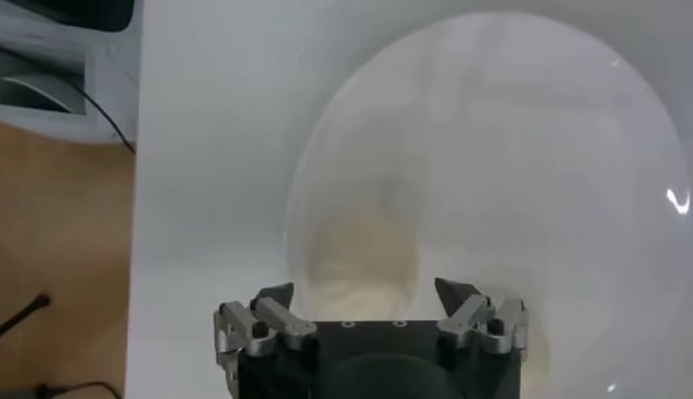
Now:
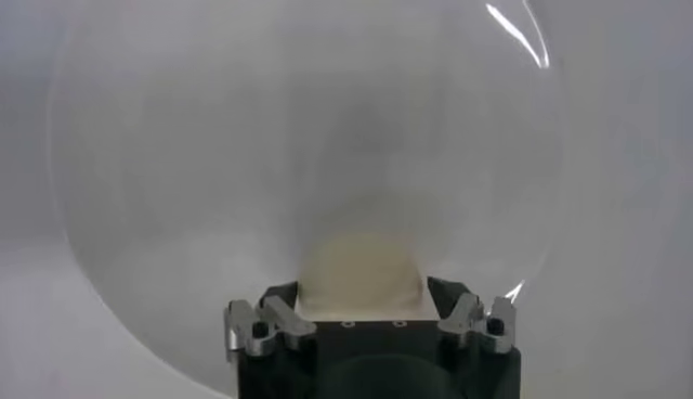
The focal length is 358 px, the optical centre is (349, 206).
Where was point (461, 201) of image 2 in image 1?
[585, 285]
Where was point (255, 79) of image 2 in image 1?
[435, 167]
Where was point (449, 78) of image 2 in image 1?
[592, 181]
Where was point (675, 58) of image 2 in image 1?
out of view
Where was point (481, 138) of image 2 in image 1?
[611, 234]
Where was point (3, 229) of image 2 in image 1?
[231, 259]
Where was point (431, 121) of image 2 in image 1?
[570, 215]
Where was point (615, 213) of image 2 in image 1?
out of view
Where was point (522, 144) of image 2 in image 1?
[647, 244]
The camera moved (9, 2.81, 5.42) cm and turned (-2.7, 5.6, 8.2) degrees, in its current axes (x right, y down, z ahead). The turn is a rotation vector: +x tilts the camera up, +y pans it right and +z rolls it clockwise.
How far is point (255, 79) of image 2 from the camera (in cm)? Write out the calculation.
In image 1: (435, 167)
Lens distortion: small
With the camera's turn undone = (435, 167) rotated by (2.7, -5.6, -8.2) degrees = (392, 141)
Disparity in x = 392 - 255 = 137 px
Pixels from centre = 392 - 349 = 43 px
Depth = (focal length * move right - pixels from centre * move ahead) / disparity = (358 * 9 - 43 * 5.42) / 137 = (3222 - 233.06) / 137 = 2988.94 / 137 = 21.8 cm
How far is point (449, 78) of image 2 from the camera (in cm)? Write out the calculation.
In image 1: (592, 181)
Lens distortion: small
With the camera's turn undone = (592, 181) rotated by (2.7, -5.6, -8.2) degrees = (539, 136)
Disparity in x = 539 - 449 = 90 px
Pixels from centre = 539 - 349 = 190 px
Depth = (focal length * move right - pixels from centre * move ahead) / disparity = (358 * 9 - 190 * 5.42) / 90 = (3222 - 1029.8) / 90 = 2192.2 / 90 = 24.4 cm
